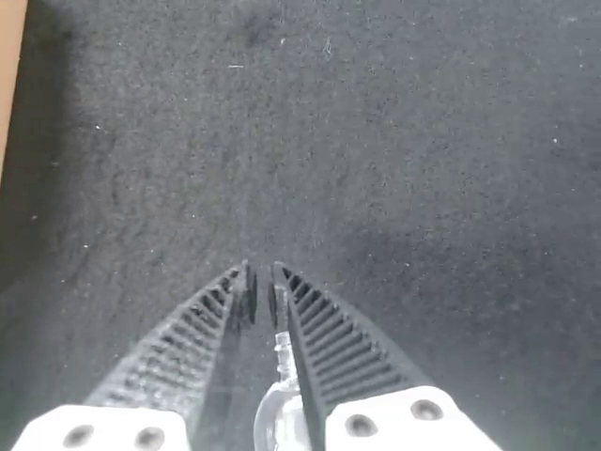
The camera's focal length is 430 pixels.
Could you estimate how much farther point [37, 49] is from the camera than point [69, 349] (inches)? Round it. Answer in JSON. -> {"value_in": 1}
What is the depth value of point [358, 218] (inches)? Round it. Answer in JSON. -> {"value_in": 7}
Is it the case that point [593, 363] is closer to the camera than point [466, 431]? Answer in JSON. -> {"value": false}
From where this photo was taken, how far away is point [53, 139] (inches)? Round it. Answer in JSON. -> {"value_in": 8}
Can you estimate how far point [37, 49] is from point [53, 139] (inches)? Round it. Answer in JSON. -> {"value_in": 2}
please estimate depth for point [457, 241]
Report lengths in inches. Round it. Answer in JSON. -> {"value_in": 7}
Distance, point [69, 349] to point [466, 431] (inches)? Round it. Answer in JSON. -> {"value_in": 6}
